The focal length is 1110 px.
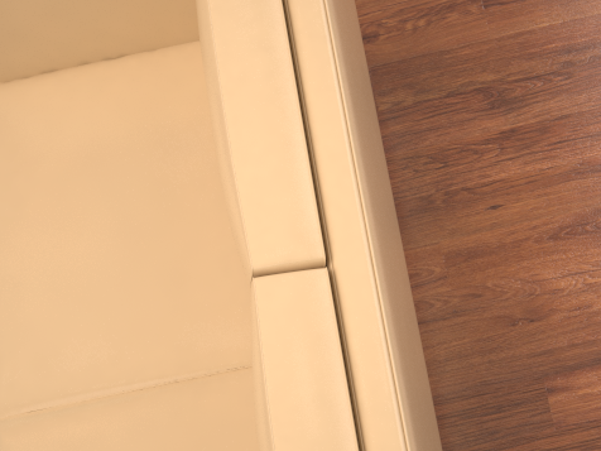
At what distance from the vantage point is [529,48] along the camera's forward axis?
2.76 metres

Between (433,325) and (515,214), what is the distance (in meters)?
0.33

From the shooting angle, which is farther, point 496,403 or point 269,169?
point 496,403

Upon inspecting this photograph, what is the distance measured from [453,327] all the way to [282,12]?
90 cm

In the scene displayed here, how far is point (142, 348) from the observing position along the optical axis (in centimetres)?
224

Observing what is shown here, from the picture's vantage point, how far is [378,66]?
2837 mm

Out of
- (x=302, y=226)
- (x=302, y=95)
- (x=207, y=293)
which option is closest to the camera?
(x=302, y=226)

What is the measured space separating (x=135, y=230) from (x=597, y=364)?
3.42ft

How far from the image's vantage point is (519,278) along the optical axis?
8.34ft

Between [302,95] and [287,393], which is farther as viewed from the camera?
[302,95]

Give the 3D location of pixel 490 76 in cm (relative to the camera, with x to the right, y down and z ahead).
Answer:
(47, -36, 276)

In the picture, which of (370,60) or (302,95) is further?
(370,60)

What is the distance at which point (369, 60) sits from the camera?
9.35ft

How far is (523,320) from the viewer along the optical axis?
8.21 ft

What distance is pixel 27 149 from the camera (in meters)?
2.45

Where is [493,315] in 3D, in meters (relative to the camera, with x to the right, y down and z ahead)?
(0.44, 0.20, 2.52)

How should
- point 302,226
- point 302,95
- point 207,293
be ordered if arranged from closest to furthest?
point 302,226 → point 302,95 → point 207,293

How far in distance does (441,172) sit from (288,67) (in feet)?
2.81

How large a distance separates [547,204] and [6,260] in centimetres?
121

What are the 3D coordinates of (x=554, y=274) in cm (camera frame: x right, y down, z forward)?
(58, 11, 253)

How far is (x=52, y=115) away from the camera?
2.48 meters

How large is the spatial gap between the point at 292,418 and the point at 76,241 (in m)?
0.84

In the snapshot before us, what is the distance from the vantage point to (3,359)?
2284 millimetres
